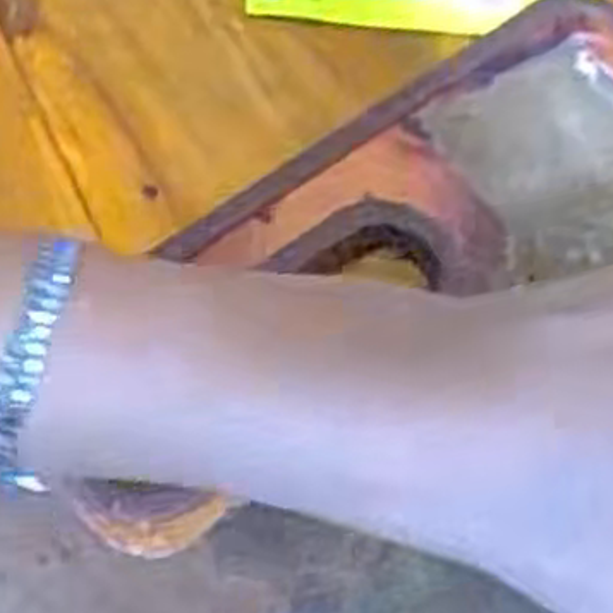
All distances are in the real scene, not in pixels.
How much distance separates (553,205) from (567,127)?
2.4 centimetres

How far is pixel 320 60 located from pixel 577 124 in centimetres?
7.4

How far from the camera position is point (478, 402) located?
21.3cm

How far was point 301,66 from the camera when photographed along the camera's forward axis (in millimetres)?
371

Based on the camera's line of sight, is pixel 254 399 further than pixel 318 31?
No

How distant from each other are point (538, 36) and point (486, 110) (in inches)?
1.16

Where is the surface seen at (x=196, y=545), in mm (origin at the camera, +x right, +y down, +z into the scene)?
(-24, 53, 284)

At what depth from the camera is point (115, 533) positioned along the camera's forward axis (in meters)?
0.283

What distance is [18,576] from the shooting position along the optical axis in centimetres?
27.6

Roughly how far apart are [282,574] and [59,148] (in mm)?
136

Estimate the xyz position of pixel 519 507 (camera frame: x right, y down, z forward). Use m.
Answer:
(0.034, 0.032, 0.209)

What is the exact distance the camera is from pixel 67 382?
8.75 inches

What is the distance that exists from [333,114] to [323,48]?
26 mm

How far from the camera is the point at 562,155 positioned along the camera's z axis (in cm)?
34.7

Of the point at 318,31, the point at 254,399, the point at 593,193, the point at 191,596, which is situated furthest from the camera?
the point at 318,31

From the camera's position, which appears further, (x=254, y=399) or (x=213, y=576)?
(x=213, y=576)

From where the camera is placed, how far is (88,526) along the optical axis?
0.283m

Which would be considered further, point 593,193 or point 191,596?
point 593,193

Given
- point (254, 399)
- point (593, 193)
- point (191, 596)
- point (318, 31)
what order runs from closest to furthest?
point (254, 399) < point (191, 596) < point (593, 193) < point (318, 31)

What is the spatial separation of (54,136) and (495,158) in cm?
11.8

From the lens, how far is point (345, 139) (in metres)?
0.346

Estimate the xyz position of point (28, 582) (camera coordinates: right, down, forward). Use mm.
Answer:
(-60, 60, 276)

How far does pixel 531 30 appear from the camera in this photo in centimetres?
36.4
